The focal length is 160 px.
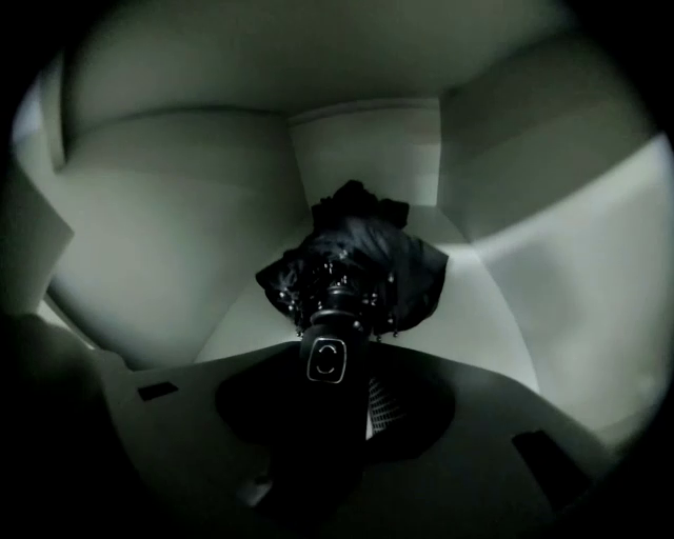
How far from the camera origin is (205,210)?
0.407ft

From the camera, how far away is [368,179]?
0.291m

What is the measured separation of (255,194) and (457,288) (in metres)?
0.266

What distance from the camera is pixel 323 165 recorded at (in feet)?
0.951

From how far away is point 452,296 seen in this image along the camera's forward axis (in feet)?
0.432

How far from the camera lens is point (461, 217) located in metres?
0.198

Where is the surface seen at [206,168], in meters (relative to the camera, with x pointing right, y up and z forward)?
(-0.130, 0.098, 0.117)

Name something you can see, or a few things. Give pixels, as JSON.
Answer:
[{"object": "button", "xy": [326, 359]}, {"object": "black folded umbrella", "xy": [353, 258]}]

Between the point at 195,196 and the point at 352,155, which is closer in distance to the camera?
the point at 195,196

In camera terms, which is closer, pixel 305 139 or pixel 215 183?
pixel 215 183

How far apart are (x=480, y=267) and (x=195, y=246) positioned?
302 mm

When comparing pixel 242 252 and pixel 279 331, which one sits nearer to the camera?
pixel 279 331

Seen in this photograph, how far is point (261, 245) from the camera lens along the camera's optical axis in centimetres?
20.8

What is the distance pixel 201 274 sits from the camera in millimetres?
125

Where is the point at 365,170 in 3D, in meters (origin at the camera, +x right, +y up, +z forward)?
(0.056, 0.191, 0.281)

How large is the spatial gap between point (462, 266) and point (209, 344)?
11.26 inches

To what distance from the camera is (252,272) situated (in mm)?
192
